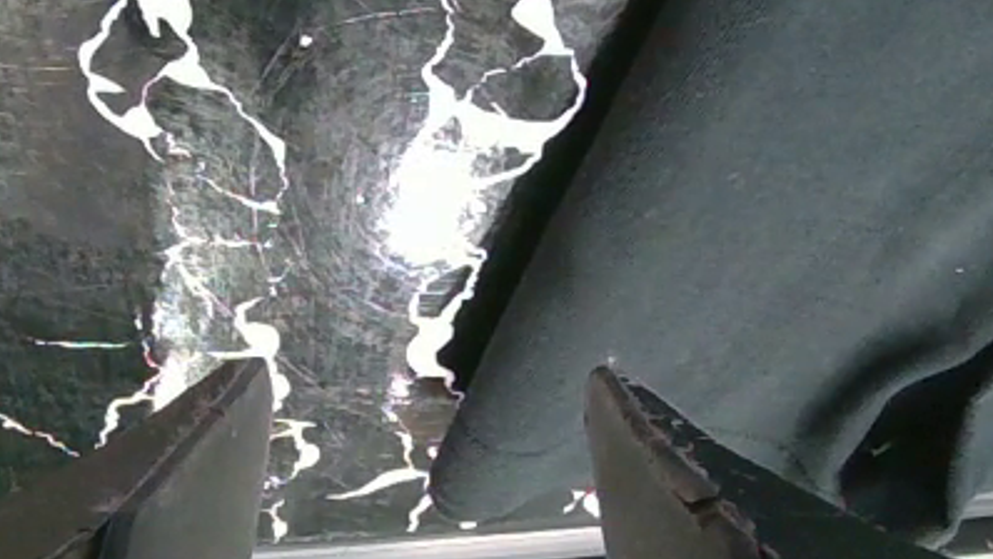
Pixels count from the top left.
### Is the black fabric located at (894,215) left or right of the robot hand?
Relative to the end effector, the black fabric located at (894,215) falls on the right.

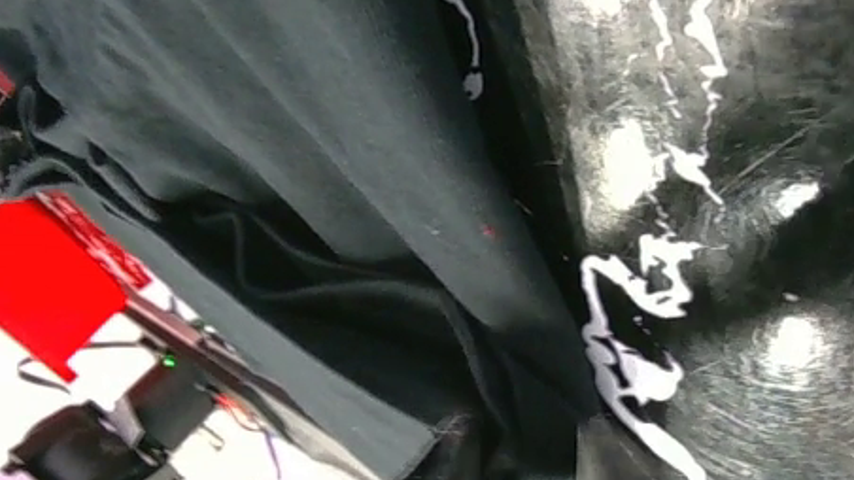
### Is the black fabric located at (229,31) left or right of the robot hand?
Relative to the end effector, the black fabric located at (229,31) falls on the left.

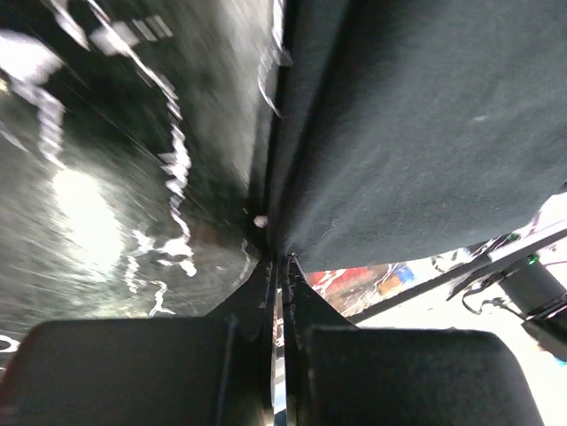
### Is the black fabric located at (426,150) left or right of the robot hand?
Relative to the end effector, the black fabric located at (426,150) falls on the right.

